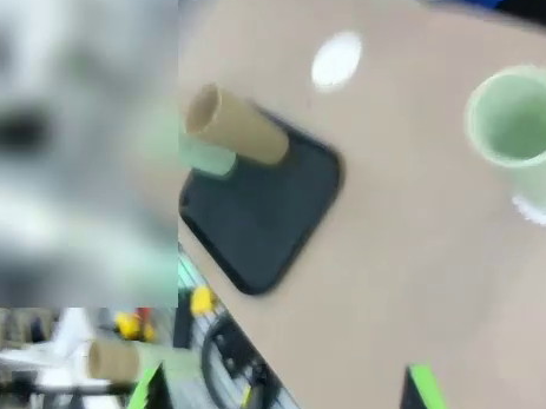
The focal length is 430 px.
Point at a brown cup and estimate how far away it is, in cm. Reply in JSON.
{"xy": [235, 124], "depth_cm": 57.8}
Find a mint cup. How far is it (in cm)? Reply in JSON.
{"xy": [520, 129], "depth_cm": 35.7}
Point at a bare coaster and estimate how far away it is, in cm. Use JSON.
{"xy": [335, 60], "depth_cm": 64.6}
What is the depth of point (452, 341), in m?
0.445
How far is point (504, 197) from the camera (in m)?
0.432
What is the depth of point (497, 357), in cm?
40.6
